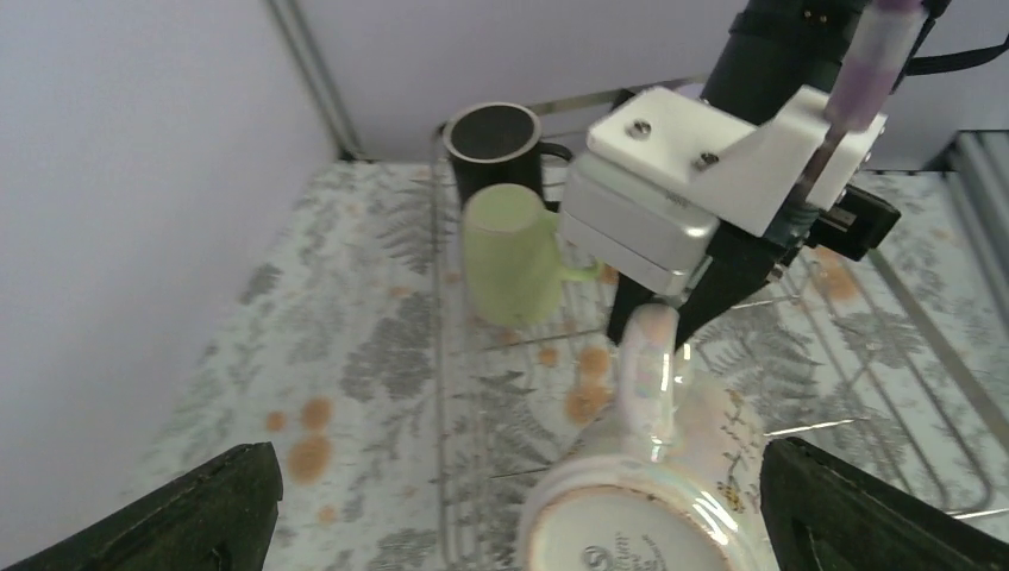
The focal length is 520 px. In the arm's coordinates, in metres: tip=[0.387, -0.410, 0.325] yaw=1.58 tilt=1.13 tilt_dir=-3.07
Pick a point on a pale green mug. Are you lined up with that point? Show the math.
Pale green mug: at (511, 255)
Going straight down, the gripper lands: below the picture
Gap right in the picture ≈ -0.033 m
Gap up in the picture ≈ 0.241 m
Picture right, in the arm's axes = (cos(yaw), sin(yaw)) = (cos(1.58), sin(1.58)) = (-0.009, 1.000)
Picture up, in the arm's axes = (-sin(yaw), cos(yaw)) = (-1.000, -0.009)
Move = gap right × picture right + gap up × picture up = -0.033 × (-0.009, 1.000) + 0.241 × (-1.000, -0.009) = (-0.241, -0.035) m
Target = tip + move = (0.387, -0.410) + (-0.241, -0.035) = (0.146, -0.445) m
Distance to move = √((-0.241)² + (-0.035)²) = 0.244 m
Lined up (within 0.02 m)? 0.244 ≥ 0.02, so no
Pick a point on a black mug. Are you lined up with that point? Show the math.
Black mug: at (494, 143)
Going straight down, the gripper lands: below the picture
Gap right in the picture ≈ -0.040 m
Gap up in the picture ≈ 0.333 m
Picture right, in the arm's axes = (cos(yaw), sin(yaw)) = (cos(1.58), sin(1.58)) = (-0.009, 1.000)
Picture up, in the arm's axes = (-sin(yaw), cos(yaw)) = (-1.000, -0.009)
Move = gap right × picture right + gap up × picture up = -0.040 × (-0.009, 1.000) + 0.333 × (-1.000, -0.009) = (-0.333, -0.043) m
Target = tip + move = (0.387, -0.410) + (-0.333, -0.043) = (0.054, -0.453) m
Distance to move = √((-0.333)² + (-0.043)²) = 0.336 m
Lined up (within 0.02 m)? 0.336 ≥ 0.02, so no
